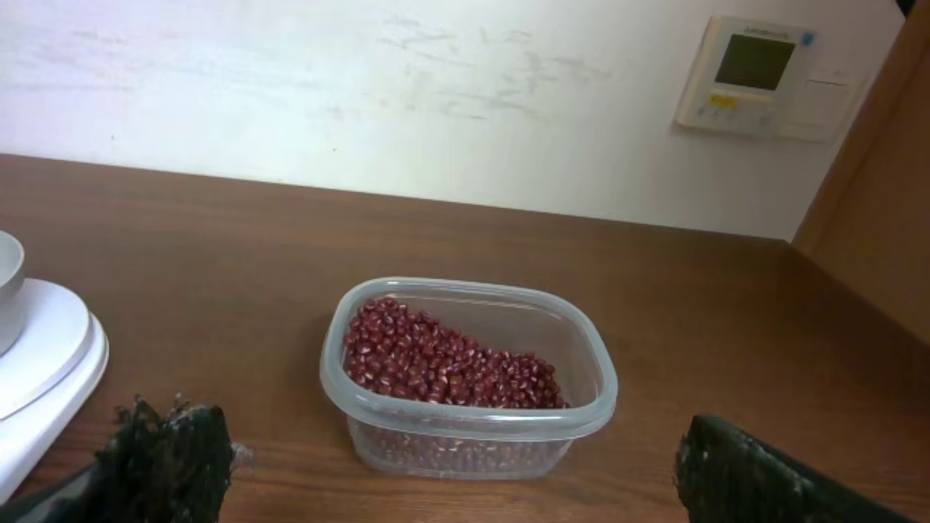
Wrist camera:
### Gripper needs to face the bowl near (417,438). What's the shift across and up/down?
2.3 centimetres to the left, 11.5 centimetres down

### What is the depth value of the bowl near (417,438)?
24.6 centimetres

